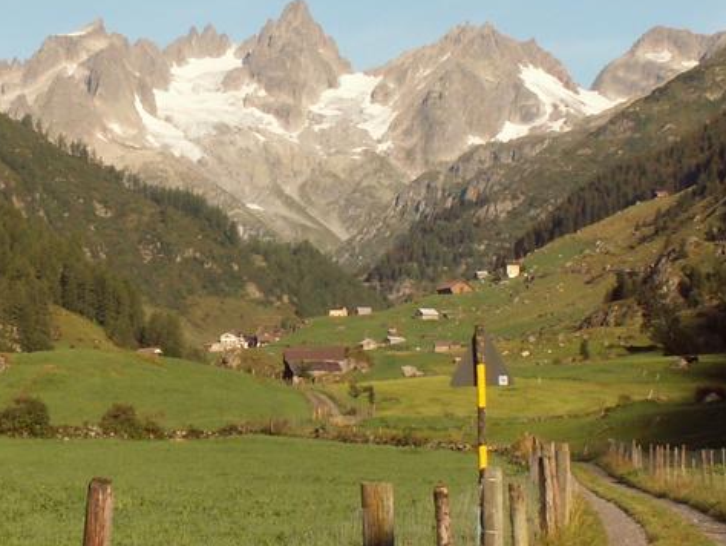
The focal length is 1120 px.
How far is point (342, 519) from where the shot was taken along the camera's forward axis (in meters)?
39.0

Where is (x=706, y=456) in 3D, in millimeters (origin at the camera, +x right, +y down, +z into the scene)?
(20032, 10786, 67721)

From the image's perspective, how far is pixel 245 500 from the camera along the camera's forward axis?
48644 millimetres

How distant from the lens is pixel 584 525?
37.4 metres

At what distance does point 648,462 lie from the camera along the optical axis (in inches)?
3088

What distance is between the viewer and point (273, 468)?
241 feet

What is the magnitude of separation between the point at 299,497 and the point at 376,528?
37.2 metres

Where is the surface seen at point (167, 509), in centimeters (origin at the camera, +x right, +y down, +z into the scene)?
(-761, 922, 4297)

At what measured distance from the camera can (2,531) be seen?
32660mm

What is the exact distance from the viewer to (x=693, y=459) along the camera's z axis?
77.1 meters

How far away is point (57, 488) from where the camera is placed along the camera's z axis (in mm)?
50825

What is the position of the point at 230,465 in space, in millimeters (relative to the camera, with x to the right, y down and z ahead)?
(-8973, 12986, 74861)

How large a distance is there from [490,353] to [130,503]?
75.7ft

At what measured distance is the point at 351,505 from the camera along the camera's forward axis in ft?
155

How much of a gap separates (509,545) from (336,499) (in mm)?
26599

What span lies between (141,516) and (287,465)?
121 feet
